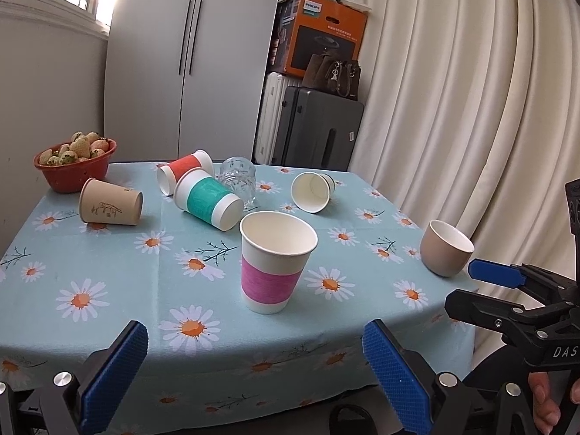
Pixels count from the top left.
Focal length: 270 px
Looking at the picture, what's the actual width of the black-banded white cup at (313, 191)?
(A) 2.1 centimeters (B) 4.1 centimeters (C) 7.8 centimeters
(C) 7.8 centimeters
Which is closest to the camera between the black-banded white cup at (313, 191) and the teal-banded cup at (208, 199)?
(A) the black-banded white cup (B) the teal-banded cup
(B) the teal-banded cup
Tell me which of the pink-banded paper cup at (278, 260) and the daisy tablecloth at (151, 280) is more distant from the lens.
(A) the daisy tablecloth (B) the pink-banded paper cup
(A) the daisy tablecloth
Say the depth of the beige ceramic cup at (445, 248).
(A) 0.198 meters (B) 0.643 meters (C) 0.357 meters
(C) 0.357 meters
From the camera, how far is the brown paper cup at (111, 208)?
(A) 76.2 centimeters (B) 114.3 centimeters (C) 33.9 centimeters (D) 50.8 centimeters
(C) 33.9 centimeters
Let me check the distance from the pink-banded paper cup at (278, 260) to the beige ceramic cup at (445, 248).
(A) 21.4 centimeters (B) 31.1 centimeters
(B) 31.1 centimeters
